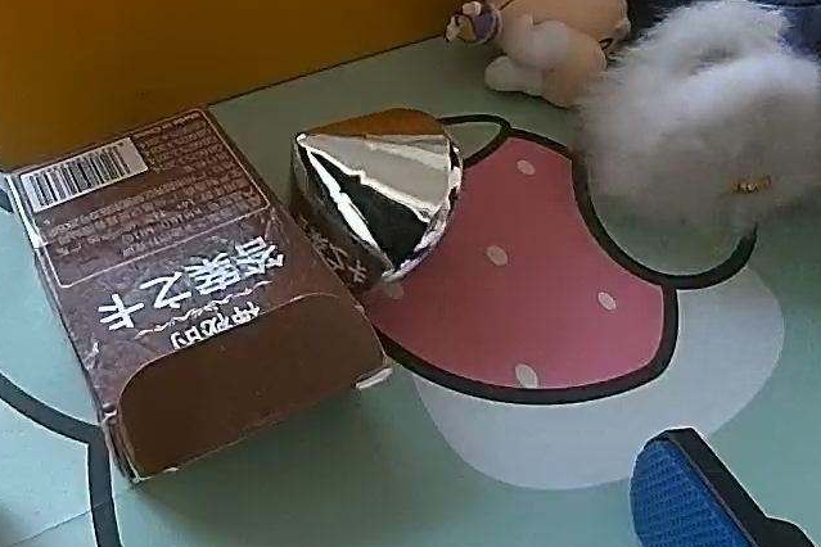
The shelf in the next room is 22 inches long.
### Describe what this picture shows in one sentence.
A brown box with white Chinese lettering lies beside a shiny silver cone-shaped object, with a fluffy white ball and a small pale figure behind them.

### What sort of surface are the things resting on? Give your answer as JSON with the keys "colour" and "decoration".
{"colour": "pale green", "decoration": "cartoon-style print with thick black outlines"}

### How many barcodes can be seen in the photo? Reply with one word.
One

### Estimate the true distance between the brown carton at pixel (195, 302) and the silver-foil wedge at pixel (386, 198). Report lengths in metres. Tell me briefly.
Roughly 0.034 m.

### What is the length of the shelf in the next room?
22 inches

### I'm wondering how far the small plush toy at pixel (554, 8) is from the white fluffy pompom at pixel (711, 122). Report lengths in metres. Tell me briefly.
About 0.045 m.

